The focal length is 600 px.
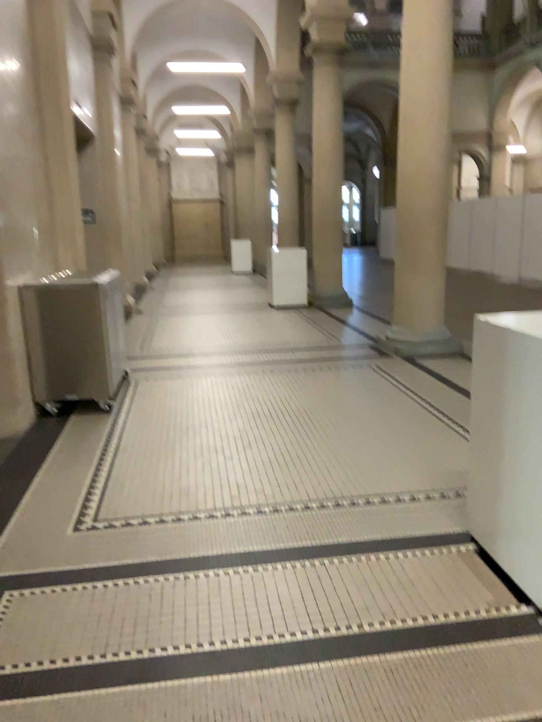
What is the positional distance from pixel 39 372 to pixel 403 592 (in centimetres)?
317

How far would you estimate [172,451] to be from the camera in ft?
12.4

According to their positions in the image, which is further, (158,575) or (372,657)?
(158,575)

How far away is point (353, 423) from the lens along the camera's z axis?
422 centimetres

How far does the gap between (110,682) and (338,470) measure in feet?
5.96

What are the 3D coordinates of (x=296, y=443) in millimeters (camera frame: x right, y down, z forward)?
(156, 540, 3883)

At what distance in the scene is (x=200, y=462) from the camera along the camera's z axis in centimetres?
360

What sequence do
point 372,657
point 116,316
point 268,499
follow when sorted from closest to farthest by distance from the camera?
1. point 372,657
2. point 268,499
3. point 116,316

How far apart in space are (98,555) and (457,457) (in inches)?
83.1

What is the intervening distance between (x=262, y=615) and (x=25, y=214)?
11.4ft

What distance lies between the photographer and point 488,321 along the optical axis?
236 centimetres

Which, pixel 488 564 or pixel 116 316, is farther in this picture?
pixel 116 316

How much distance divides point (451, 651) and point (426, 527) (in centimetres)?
80

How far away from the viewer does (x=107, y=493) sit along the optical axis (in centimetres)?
321

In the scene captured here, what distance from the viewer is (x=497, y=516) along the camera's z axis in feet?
7.85

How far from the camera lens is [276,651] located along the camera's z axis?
6.55ft

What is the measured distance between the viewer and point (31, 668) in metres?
1.95

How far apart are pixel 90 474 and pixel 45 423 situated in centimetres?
115

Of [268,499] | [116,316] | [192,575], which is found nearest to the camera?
[192,575]

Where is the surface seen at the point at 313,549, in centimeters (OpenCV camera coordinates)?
(18, 83, 261)

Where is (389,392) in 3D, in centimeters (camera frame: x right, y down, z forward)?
(96, 27, 492)

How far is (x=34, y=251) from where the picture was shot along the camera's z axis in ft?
15.0

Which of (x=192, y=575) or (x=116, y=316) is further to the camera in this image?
(x=116, y=316)
